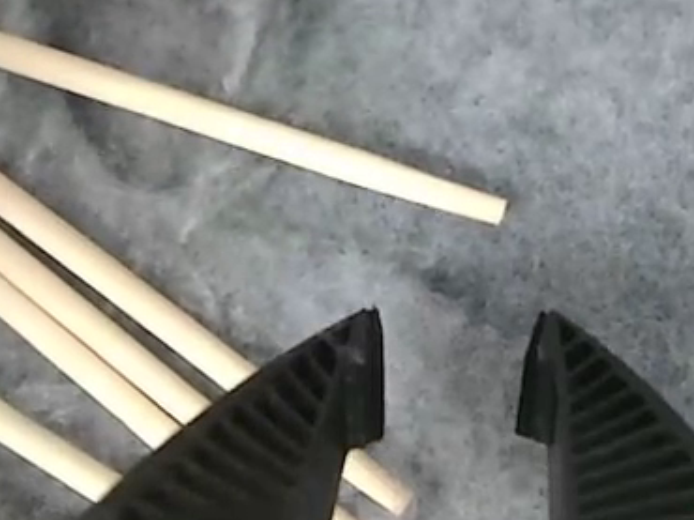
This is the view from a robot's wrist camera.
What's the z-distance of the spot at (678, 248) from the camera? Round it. 14 centimetres from the camera.
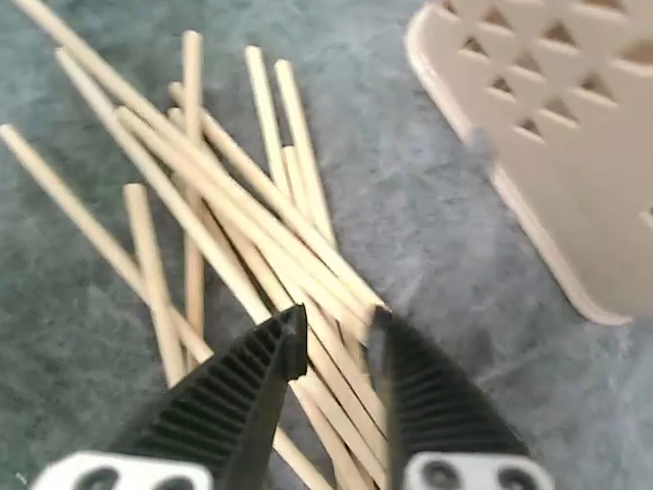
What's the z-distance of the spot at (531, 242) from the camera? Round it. 18 centimetres from the camera.
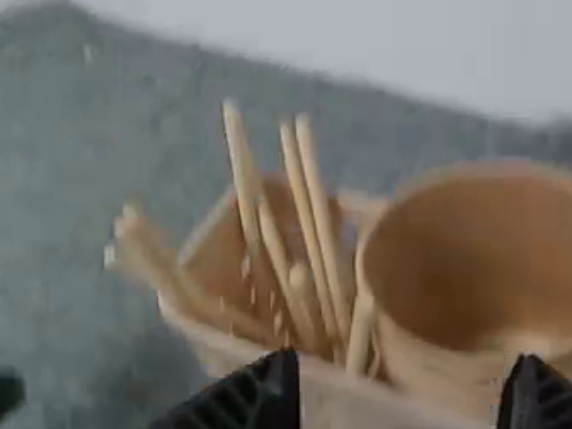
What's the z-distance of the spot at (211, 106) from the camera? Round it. 56 centimetres from the camera.
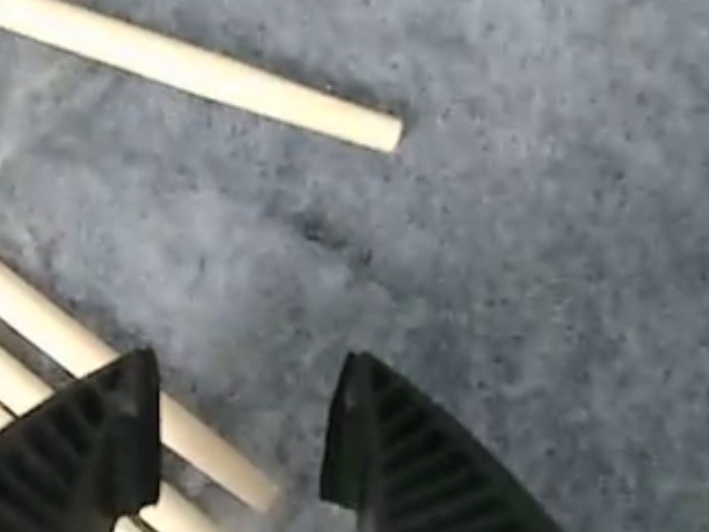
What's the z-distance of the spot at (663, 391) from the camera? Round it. 14 centimetres from the camera.
